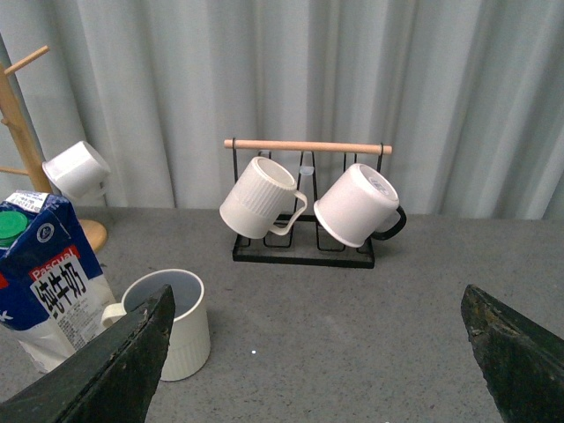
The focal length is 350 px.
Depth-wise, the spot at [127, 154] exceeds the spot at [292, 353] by 0.229 m.
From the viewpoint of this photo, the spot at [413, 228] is 0.657 m away.
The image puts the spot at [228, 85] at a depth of 0.584 m.
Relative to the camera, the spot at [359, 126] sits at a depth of 0.632 m.
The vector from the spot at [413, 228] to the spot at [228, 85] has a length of 0.421 m.
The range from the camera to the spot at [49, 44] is 0.552 m.
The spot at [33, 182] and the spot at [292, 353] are 0.457 m apart.
